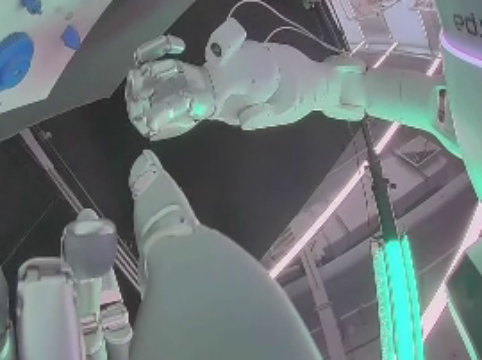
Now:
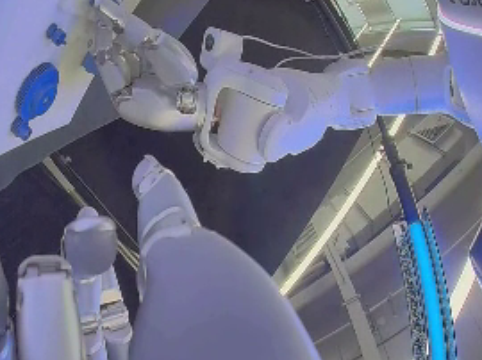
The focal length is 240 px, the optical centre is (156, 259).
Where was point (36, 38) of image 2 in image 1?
[8, 5]
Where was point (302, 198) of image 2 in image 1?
[282, 201]
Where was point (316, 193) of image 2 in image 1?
[297, 198]
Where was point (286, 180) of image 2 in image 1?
[268, 182]
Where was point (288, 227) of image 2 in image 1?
[266, 228]
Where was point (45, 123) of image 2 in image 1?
[17, 97]
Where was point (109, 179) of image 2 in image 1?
[91, 160]
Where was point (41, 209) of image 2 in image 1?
[16, 184]
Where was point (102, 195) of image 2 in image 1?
[83, 177]
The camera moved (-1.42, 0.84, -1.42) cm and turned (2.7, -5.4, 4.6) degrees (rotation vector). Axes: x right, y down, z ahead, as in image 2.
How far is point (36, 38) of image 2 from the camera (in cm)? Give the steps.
In image 1: (8, 5)
Lens distortion: too large to triangulate
Depth by eye ≈ 17.5 cm
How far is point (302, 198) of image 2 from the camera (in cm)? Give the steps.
In image 1: (282, 201)
Lens distortion: too large to triangulate
Depth by eye ≈ 123.2 cm
